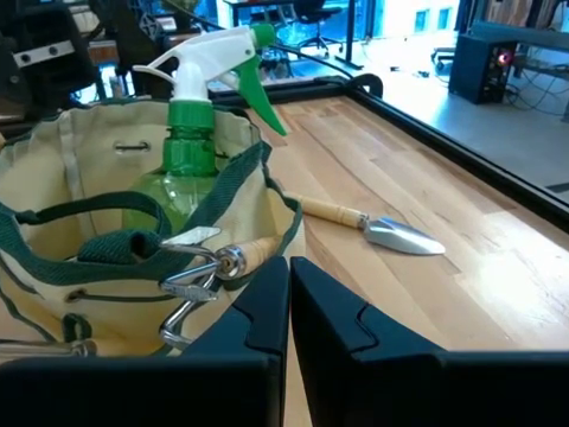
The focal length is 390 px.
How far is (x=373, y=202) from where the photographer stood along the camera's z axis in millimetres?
444

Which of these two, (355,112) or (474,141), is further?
(474,141)

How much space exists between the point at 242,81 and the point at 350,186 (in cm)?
23.8

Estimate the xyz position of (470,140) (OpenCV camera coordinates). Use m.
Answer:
(1.267, -0.500, 2.715)

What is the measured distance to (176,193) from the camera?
23.7 centimetres

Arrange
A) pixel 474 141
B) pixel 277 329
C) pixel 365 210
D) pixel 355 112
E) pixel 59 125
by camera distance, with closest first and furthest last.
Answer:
pixel 277 329 < pixel 59 125 < pixel 365 210 < pixel 355 112 < pixel 474 141

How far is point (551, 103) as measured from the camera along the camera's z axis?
3.09 meters

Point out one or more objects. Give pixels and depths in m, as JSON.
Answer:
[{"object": "spray bottle", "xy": [202, 113], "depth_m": 0.247}]

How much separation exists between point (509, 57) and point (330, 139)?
3243 millimetres

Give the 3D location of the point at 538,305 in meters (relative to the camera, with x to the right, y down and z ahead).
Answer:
(0.196, 0.071, 0.309)

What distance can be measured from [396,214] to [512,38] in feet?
11.04

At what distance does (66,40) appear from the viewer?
29.8 centimetres

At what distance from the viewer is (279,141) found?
1.981 feet

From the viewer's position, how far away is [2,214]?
16.6 centimetres

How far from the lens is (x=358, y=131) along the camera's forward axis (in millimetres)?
622

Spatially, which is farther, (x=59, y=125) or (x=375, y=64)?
(x=375, y=64)

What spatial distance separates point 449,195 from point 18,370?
0.47 m

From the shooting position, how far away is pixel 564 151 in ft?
8.35
